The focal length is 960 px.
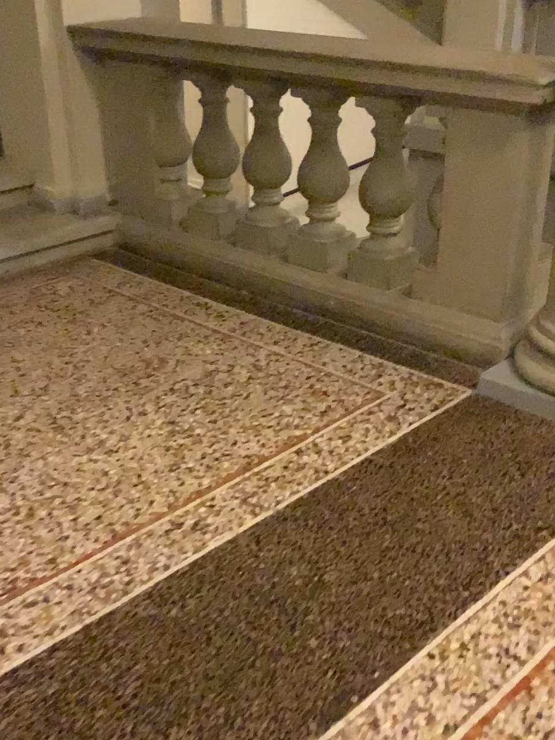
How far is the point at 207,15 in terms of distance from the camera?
3.54 m

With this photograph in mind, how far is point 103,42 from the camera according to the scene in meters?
3.59

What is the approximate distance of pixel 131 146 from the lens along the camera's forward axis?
379 cm

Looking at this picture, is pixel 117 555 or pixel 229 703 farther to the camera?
pixel 117 555

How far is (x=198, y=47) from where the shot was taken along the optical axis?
3.37 meters

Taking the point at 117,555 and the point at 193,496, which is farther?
the point at 193,496

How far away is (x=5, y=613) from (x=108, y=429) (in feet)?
2.58

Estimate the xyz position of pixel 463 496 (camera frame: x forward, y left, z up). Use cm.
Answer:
(234, -46, -31)

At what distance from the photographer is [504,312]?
9.24 ft

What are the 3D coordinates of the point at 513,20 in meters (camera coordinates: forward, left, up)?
(2.53, -0.61, 0.90)

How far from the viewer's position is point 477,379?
281cm

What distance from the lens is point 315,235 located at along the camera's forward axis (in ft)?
11.2

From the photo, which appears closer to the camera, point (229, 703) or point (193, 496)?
point (229, 703)

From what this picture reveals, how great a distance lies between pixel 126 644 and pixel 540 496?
1.08 meters

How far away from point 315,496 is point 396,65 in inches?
50.6

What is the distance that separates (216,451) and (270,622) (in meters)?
0.69

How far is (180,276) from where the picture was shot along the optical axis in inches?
148

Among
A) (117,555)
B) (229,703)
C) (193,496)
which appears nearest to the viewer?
(229,703)

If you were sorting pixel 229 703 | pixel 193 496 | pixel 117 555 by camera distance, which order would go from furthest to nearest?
pixel 193 496 > pixel 117 555 > pixel 229 703

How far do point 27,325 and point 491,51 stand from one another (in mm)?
1748

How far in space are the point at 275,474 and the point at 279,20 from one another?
1760 mm

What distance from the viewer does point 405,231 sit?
122 inches

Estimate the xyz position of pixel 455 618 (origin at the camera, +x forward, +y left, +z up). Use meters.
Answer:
(1.92, -0.36, -0.50)
